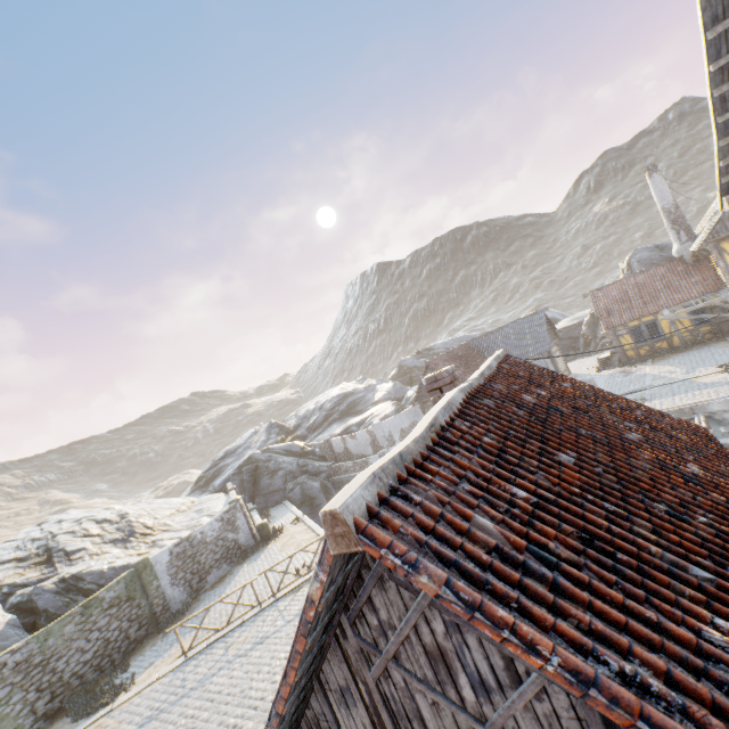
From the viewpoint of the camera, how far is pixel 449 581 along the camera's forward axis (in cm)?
229

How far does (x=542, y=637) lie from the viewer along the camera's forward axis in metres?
2.10

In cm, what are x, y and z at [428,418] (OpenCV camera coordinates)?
(77, 65, 436)

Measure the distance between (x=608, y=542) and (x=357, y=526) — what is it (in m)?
2.29

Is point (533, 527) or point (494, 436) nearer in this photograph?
point (533, 527)

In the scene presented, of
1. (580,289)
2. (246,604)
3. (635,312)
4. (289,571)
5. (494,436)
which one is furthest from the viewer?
(580,289)

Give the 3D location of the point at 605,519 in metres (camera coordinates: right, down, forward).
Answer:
(2.30, 1.48, 3.47)

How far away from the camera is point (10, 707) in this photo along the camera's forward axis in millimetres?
12773

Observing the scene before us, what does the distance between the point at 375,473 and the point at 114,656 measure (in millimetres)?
19954

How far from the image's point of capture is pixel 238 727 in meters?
9.27

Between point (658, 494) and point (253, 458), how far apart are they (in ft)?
107

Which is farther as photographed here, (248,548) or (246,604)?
(248,548)

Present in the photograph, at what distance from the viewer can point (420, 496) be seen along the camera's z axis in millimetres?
3082

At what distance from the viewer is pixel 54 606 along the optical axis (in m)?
16.6

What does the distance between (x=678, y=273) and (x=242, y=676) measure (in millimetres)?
32311

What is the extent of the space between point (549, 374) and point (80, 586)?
74.6 ft

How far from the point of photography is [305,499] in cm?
2998

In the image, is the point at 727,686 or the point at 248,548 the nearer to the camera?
the point at 727,686

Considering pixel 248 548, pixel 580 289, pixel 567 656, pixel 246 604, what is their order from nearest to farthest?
pixel 567 656, pixel 246 604, pixel 248 548, pixel 580 289

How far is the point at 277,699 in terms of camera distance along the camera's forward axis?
3.33 m

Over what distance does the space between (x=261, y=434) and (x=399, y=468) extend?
39197mm

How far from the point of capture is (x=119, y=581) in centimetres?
1644

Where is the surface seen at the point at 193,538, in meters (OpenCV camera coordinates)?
(-9.23, 9.35, 19.62)
